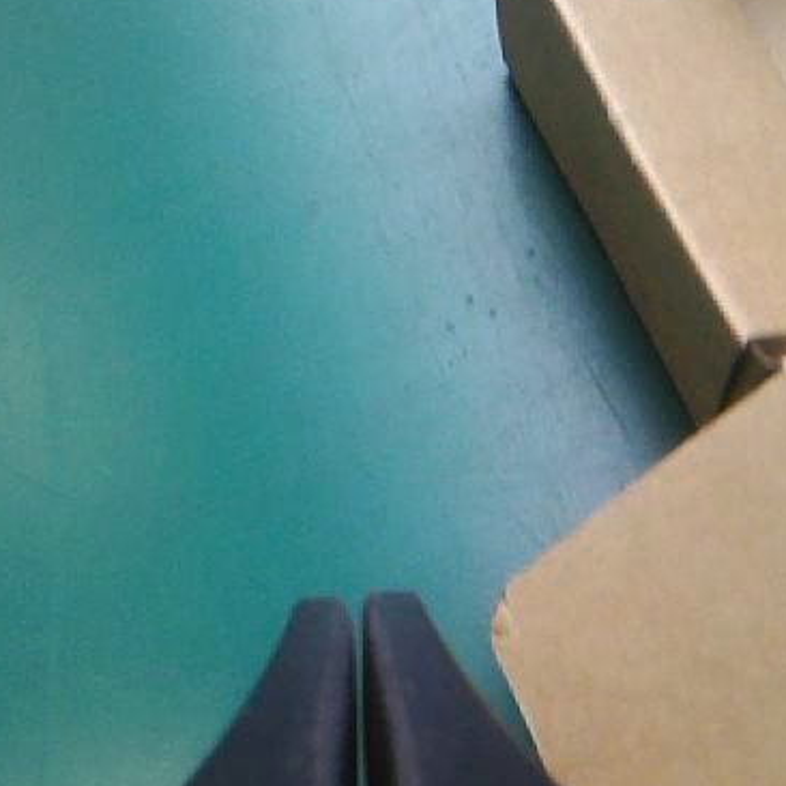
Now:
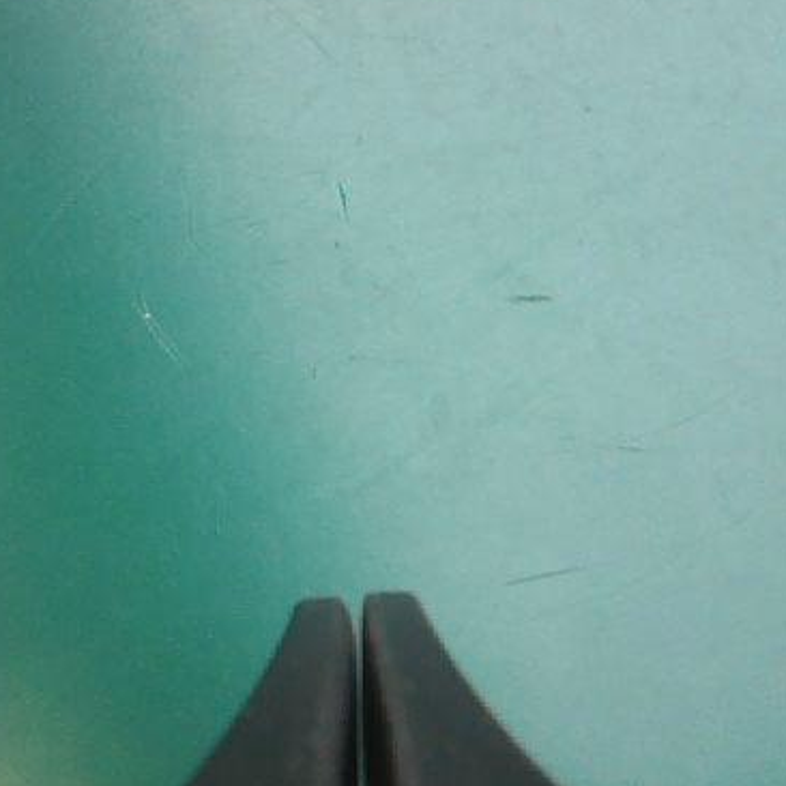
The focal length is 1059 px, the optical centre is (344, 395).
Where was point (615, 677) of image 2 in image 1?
out of view
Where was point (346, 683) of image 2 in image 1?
on the gripper
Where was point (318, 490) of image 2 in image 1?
out of view
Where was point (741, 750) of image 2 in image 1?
out of view
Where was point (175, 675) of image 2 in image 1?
out of view
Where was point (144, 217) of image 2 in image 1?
hidden
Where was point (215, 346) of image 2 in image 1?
hidden
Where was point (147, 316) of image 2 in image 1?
hidden
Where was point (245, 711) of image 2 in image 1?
on the gripper
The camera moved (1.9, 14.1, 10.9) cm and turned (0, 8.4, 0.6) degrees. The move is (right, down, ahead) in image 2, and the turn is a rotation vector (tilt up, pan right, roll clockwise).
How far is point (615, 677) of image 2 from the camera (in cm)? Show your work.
Match in image 1: out of view, so can't triangulate
Depth by eye: about 24.0 cm
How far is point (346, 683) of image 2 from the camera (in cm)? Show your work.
Match in image 1: it moves with the camera, so can't triangulate
Depth by eye: about 9.6 cm
